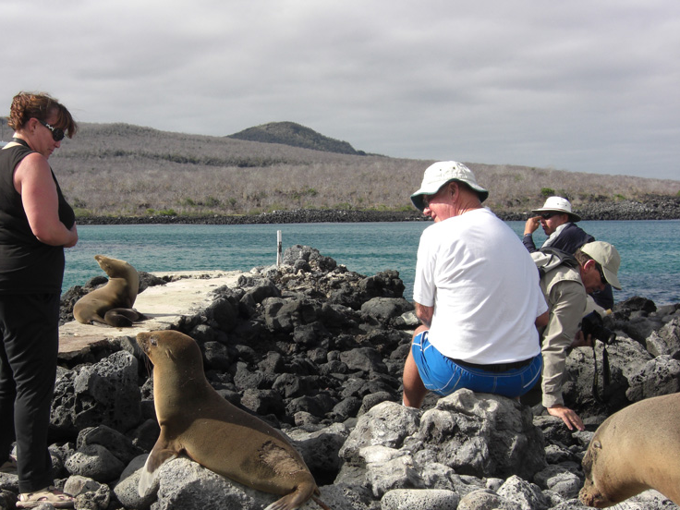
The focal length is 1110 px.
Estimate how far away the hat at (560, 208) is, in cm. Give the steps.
Edges: (531, 210), (580, 219)
Physical size ≈ 30.0 cm
Apparent size = √((580 − 531)² + (219 − 210)²) = 50 px
Distance = focal length × physical size / apparent size = 1110 × 30.0 / 50 = 666.0 cm
